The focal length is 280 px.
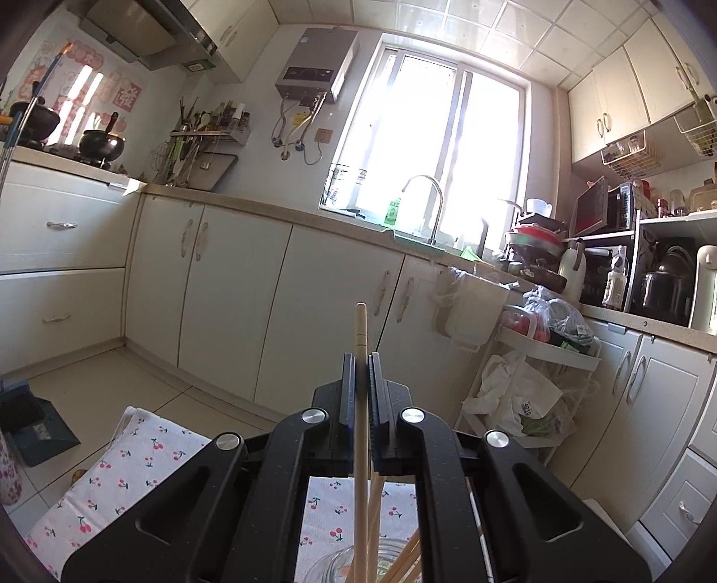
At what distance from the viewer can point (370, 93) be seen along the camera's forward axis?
1.421 meters

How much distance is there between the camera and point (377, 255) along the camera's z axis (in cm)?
85.9

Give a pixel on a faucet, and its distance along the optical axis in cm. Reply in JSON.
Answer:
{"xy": [440, 193], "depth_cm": 131.7}

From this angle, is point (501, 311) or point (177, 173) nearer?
point (501, 311)

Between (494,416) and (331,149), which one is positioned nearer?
(494,416)

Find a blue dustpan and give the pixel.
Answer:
(30, 425)

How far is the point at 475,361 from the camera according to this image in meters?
0.846

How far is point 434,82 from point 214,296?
1823 mm

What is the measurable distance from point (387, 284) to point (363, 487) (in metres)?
0.778

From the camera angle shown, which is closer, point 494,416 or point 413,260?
point 494,416

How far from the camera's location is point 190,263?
900mm

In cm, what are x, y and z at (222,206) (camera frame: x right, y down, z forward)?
(-48.0, -30.3, 87.4)

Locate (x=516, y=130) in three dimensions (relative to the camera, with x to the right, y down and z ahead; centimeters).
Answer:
(106.4, -107.2, 138.2)

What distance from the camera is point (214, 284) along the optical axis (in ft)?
2.961

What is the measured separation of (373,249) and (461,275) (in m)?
0.284

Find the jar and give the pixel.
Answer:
[344,565]

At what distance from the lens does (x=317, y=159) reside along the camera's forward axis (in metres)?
1.378

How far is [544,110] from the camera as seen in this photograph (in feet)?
4.082

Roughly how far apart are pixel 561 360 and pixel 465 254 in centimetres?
53.0

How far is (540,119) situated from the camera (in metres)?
1.257
